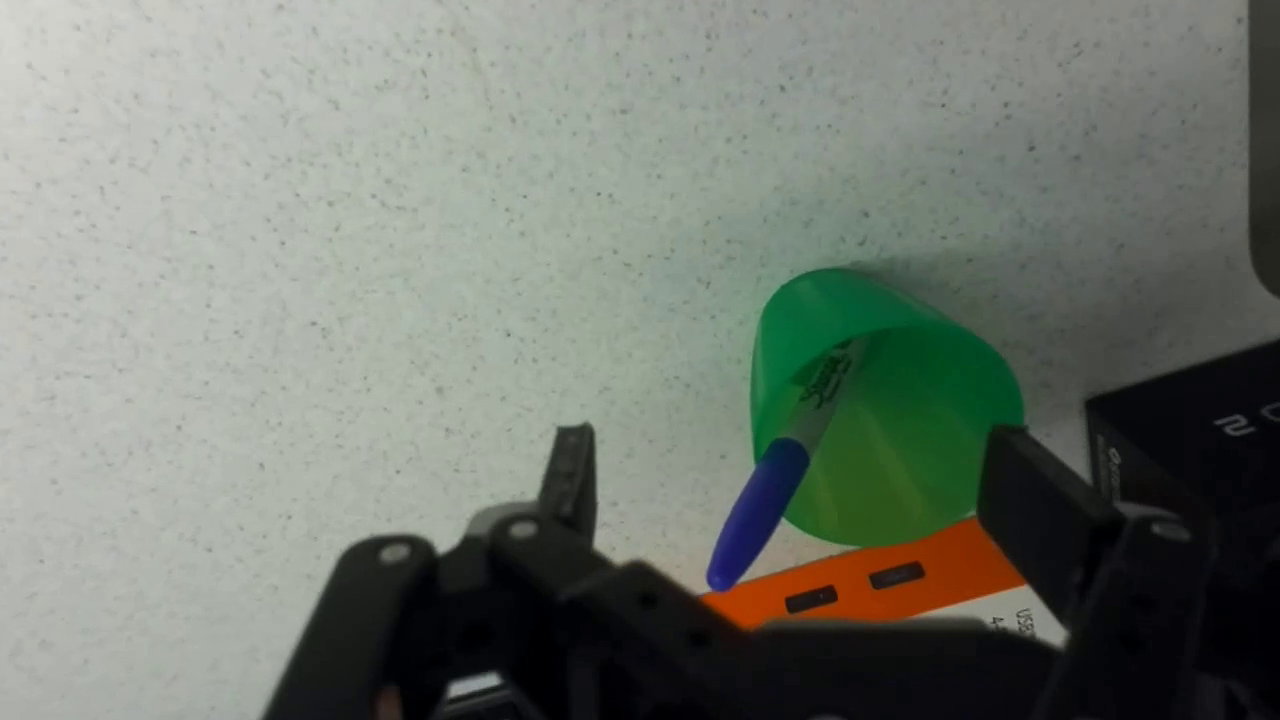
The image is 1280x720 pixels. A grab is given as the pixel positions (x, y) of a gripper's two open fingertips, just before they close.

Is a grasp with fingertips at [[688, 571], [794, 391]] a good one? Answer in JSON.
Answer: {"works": true}

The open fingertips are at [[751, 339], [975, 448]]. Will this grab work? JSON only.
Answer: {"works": true}

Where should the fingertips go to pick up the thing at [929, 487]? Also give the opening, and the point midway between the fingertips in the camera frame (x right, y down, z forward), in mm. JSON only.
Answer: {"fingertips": [[753, 362], [971, 489]], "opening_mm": 89, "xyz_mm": [70, 21, 229]}

